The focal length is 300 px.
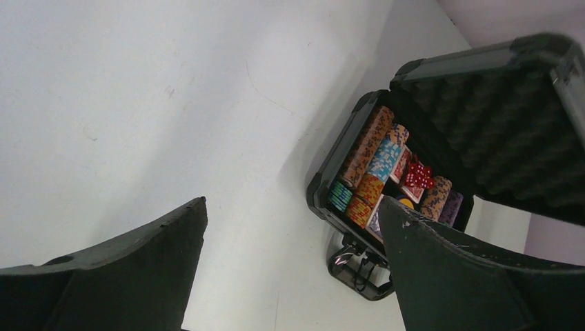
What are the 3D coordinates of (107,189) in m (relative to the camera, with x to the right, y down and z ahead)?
(-0.194, 0.024, 0.306)

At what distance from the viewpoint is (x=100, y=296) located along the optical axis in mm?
68

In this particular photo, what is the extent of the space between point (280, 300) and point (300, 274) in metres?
0.04

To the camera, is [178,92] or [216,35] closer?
[178,92]

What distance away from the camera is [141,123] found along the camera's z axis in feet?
1.06

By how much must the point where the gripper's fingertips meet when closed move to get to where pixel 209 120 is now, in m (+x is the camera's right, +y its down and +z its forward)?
(-0.102, -0.075, 0.212)

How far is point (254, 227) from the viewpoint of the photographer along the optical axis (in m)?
0.39

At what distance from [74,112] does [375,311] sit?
513 mm

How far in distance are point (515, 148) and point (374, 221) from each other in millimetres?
246

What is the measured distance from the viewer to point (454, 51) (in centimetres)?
63.6

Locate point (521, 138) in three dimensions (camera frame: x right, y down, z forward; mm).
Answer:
(333, -41, 431)

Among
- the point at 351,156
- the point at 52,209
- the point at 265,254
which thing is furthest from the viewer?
the point at 351,156

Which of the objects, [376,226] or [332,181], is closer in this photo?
[332,181]

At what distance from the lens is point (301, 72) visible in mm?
431

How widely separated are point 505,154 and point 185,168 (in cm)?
48.7

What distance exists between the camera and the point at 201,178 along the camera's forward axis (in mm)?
356

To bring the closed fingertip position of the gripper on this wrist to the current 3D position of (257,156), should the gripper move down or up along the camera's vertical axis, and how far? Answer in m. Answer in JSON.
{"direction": "up", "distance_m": 0.031}

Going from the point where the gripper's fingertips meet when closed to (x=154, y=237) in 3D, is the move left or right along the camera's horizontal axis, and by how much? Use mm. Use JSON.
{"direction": "left", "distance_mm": 43}

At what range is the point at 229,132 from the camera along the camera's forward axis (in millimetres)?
374

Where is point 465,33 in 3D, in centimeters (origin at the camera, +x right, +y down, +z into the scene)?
(38.6, -30.0, 66.6)

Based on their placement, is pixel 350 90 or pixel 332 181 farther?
pixel 350 90

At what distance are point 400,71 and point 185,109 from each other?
12.55 inches

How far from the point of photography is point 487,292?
0.07 m

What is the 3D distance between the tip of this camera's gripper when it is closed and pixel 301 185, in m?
0.28

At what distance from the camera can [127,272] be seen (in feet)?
0.26

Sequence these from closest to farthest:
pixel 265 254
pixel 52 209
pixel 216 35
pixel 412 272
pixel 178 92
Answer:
1. pixel 412 272
2. pixel 52 209
3. pixel 178 92
4. pixel 216 35
5. pixel 265 254

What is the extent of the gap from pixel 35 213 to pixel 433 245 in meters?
0.34
